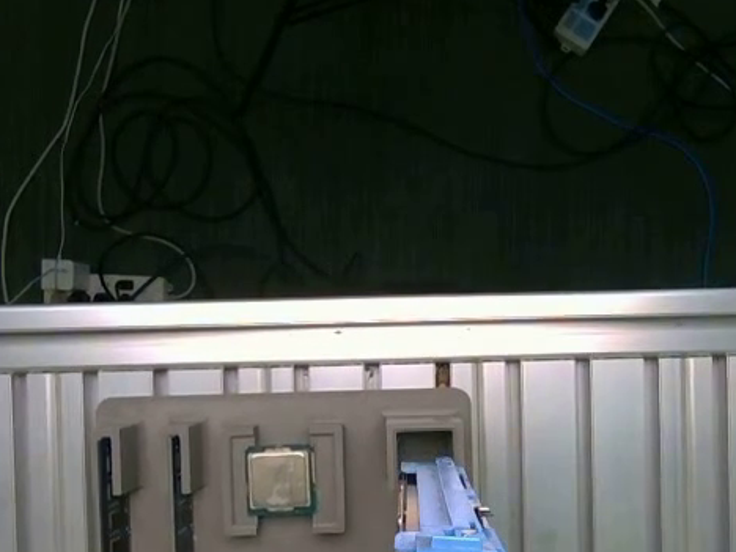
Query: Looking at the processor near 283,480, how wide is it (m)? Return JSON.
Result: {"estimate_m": 0.036}
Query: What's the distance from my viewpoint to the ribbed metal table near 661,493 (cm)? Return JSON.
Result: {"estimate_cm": 35.8}
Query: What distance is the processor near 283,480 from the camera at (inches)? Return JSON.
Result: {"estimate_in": 13.1}
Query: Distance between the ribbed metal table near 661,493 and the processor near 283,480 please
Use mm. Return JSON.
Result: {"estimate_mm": 215}
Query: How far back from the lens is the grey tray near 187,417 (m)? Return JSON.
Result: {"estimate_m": 0.341}
